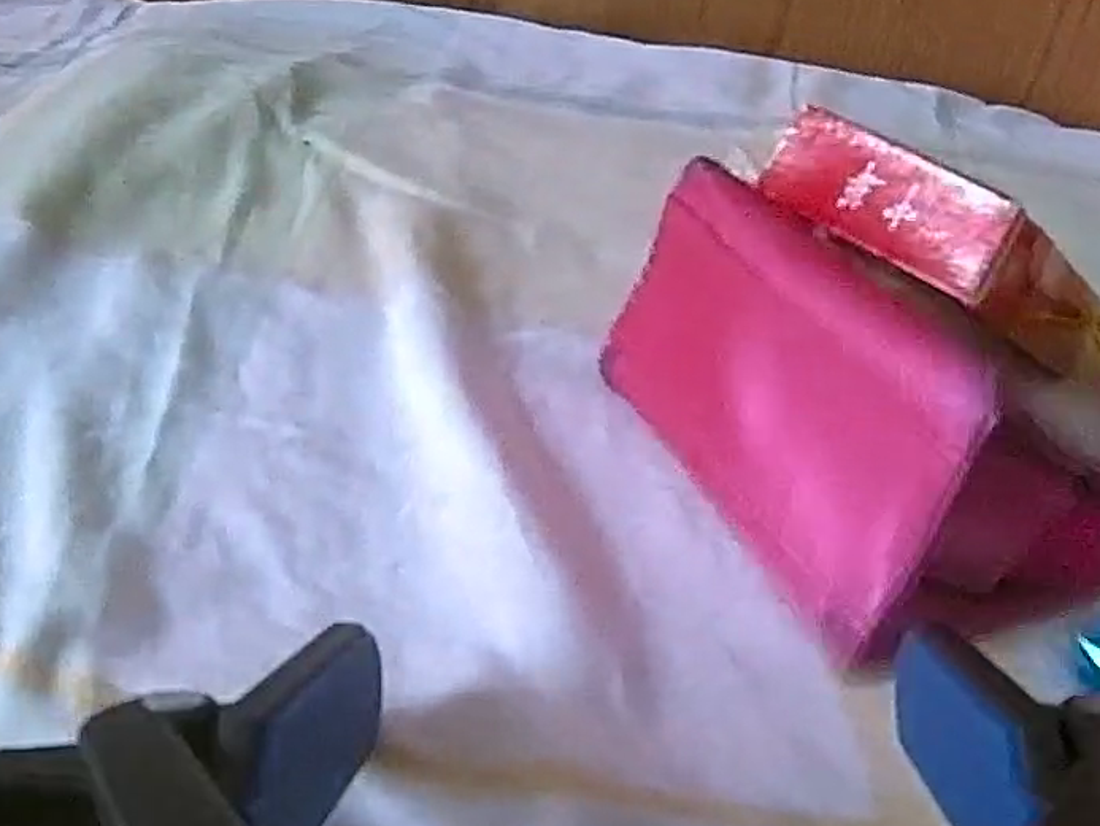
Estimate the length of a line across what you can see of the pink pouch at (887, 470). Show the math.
Real size ≈ 10.5 cm
Edge pixels: (660, 222), (1023, 618)
Apparent size = √((1023 - 660)² + (618 - 222)²) = 537 px
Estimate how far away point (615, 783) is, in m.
0.161
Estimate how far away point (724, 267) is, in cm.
22.4
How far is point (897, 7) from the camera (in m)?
0.480
